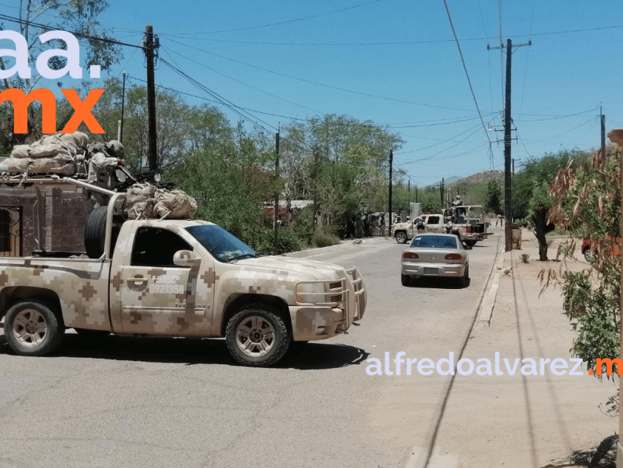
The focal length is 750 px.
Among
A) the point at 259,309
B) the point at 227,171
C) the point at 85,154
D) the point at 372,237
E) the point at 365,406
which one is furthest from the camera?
the point at 372,237

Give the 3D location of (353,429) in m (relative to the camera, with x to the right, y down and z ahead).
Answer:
(0.36, 1.67, 6.45)

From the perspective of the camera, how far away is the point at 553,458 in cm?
568

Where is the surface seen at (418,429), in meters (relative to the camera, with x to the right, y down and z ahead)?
(0.92, 1.69, 6.47)

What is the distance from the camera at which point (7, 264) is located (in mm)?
9471

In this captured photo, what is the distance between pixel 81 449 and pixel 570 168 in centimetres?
428

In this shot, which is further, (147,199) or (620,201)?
(147,199)

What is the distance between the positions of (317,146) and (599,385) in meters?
55.0

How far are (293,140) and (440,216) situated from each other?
2006cm

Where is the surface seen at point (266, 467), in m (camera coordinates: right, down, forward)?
(-0.32, 1.68, 5.43)

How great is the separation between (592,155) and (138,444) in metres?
4.16

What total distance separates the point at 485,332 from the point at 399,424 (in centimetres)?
570

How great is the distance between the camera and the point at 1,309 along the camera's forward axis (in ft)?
31.2

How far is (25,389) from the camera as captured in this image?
7697 millimetres

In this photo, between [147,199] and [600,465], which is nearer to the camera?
[600,465]

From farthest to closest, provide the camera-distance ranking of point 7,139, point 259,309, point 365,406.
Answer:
point 7,139, point 259,309, point 365,406

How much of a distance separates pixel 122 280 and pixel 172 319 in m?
0.78

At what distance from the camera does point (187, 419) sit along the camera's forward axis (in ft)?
21.7

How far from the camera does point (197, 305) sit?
8798 millimetres

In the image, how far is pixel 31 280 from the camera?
9.29m

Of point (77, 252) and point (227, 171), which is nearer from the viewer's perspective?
point (77, 252)

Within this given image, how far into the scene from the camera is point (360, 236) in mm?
58054

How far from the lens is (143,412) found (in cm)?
681
